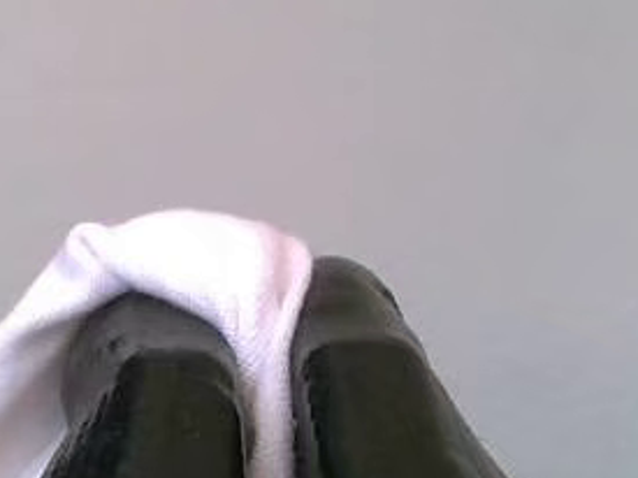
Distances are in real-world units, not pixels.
pixel column 223, row 293 to pixel column 390, row 335 straight line - 0.6 inches
distance from pixel column 12, row 344 to pixel column 172, row 321 - 0.7 inches
greater camera distance (pixel column 200, row 474, pixel column 131, row 247) - Pixel column 131, row 247
pixel column 223, row 293 distance to camera - 3.2 inches
pixel column 172, row 321 camera range - 3.3 inches
distance camera to pixel column 12, row 344 - 3.4 inches
lens-to-pixel column 284, row 353 distance - 3.0 inches
distance from camera to pixel column 390, row 335 - 3.0 inches
